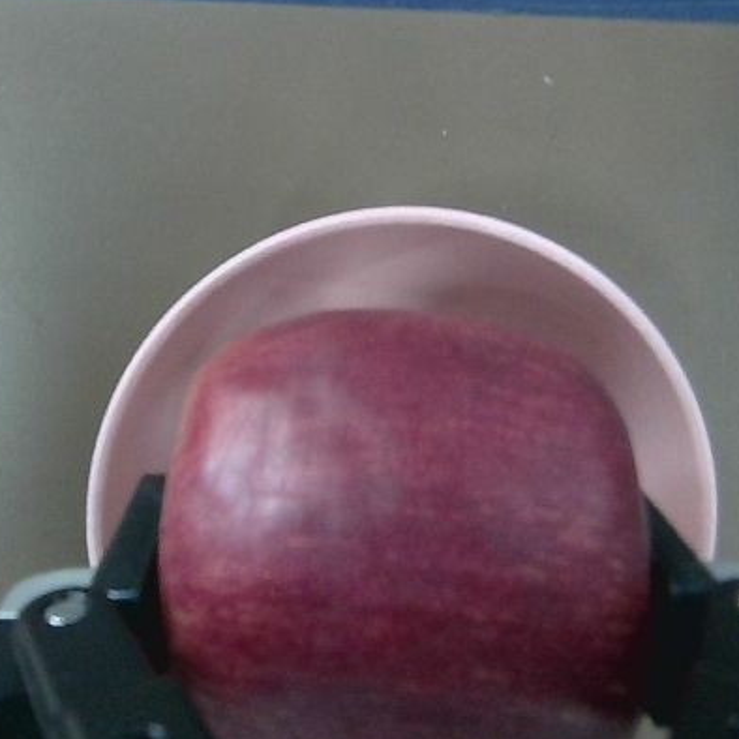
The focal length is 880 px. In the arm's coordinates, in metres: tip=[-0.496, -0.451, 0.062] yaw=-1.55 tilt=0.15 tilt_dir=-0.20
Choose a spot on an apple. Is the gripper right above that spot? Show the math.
Apple: pixel (400, 509)
Spot straight below the gripper: (380, 521)
Offset right in the image ≈ 0.000 m
Offset up in the image ≈ 0.015 m
Image right, in the arm's axes = (cos(yaw), sin(yaw)) = (cos(-1.55), sin(-1.55)) = (0.021, -1.000)
Image up, in the arm's axes = (-sin(yaw), cos(yaw)) = (1.000, 0.021)
Move = offset right · image right + offset up · image up = 0.000 · (0.021, -1.000) + 0.015 · (1.000, 0.021) = (0.015, 0.000) m
New position = tip + move = (-0.496, -0.451) + (0.015, 0.000) = (-0.481, -0.451) m
Distance to move = √(0.015² + 0.000²) = 0.015 m
Lined up (within 0.02 m)? 0.015 < 0.02, so yes
